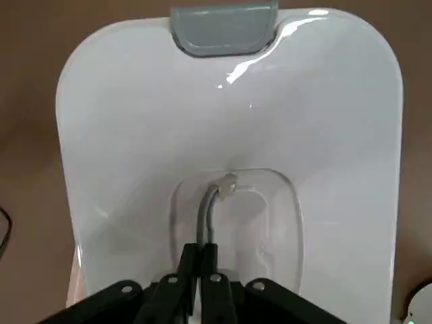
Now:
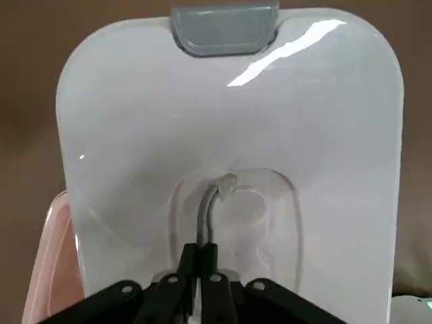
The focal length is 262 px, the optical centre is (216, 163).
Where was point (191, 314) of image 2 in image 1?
on the gripper
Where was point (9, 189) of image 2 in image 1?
[38, 204]
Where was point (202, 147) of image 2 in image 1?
[235, 126]
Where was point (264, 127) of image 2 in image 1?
[295, 99]
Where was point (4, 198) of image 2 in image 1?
[35, 214]
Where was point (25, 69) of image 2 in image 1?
[47, 87]
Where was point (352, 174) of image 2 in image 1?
[388, 138]
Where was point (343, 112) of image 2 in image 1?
[373, 76]
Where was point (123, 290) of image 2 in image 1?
on the gripper
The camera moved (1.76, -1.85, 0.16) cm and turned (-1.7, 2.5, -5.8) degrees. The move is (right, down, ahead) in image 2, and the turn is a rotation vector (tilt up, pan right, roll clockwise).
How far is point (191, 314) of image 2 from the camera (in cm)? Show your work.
Match in image 1: it moves with the camera, so can't triangulate
Estimated depth ≈ 11.8 cm
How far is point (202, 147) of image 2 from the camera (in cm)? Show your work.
Match in image 1: (235, 126)
Lens distortion: small
With the camera's turn undone = (235, 126) rotated by (1.7, -2.5, 5.8) degrees = (228, 120)
Shift in y = 120 − 147 = -27 px
Pixels from centre = 120 − 163 = -43 px
Depth = (focal length × move down − pixels from centre × move ahead) / shift = (262 × (-1.85) − (-43) × 0.16) / (-27) = (-484.7 − (-6.88)) / (-27) = -477.82 / (-27) = 17.7 cm
